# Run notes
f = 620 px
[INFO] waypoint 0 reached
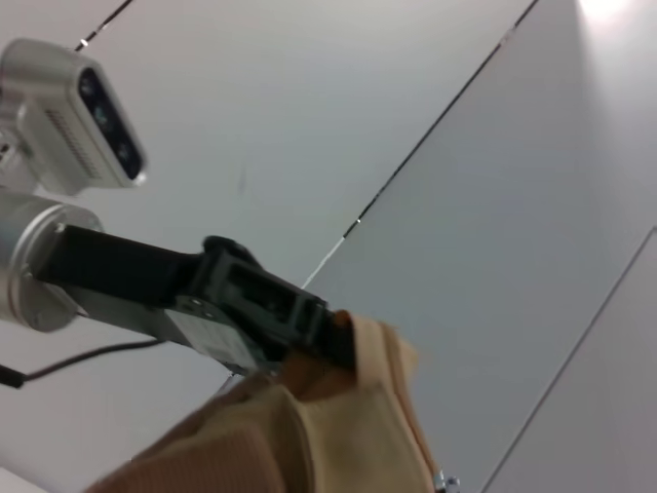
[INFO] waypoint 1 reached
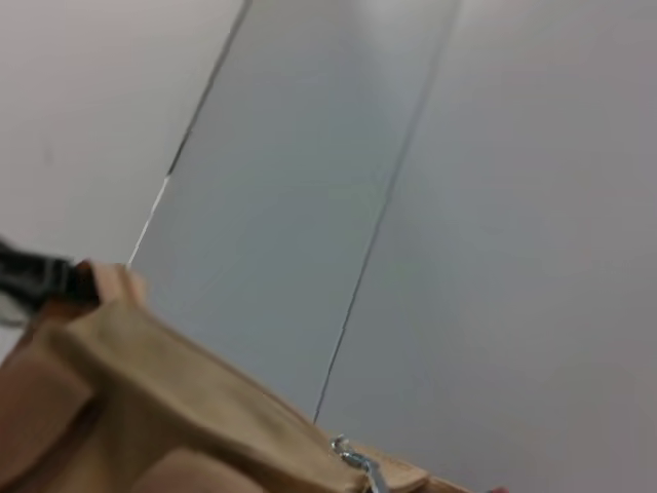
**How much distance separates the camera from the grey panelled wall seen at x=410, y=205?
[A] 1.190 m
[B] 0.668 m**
B

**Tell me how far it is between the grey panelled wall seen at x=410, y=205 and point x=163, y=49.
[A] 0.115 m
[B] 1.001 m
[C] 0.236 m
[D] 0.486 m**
D

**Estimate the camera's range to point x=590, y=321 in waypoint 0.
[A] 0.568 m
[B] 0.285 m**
A

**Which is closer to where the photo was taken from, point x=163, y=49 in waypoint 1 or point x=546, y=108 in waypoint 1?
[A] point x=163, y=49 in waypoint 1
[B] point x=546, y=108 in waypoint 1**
B

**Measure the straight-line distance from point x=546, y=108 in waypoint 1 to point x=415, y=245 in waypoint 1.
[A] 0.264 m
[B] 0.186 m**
B

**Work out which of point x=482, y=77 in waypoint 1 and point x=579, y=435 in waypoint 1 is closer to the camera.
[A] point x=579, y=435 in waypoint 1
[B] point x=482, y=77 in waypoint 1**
A

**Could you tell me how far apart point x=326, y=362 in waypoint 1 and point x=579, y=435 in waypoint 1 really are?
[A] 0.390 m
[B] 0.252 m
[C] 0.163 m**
B

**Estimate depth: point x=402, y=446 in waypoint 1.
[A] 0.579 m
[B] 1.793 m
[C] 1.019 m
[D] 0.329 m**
A

